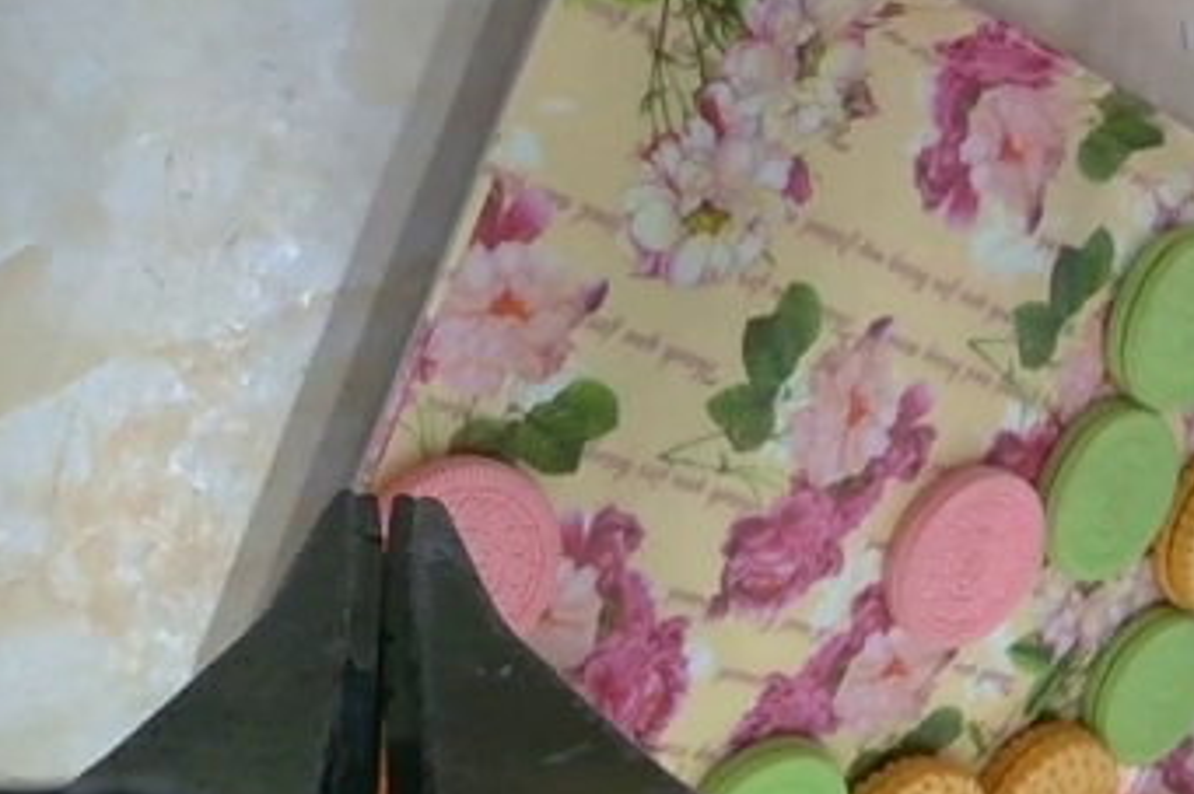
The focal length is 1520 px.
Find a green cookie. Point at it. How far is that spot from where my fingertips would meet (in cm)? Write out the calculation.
Where the fingertips would meet: at (385, 526), depth ≈ 14.9 cm
Green cookie: at (1118, 459), depth ≈ 36.3 cm
Forward = object depth - fingertip depth = 36.3 - 14.9 = 21.4 cm
Right of the fingertips ≈ 17.7 cm
Down from the fingertips ≈ 1.2 cm
Straight-line distance = √(forward² + right² + down²) = √(21.4² + 17.7² + 1.2²) = 27.8 cm
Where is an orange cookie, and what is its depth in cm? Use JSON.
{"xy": [1055, 781], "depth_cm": 38.4}
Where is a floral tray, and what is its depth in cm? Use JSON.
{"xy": [821, 197], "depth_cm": 30.8}
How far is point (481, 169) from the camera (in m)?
0.261
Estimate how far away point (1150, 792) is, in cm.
42.0
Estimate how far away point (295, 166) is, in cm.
26.1
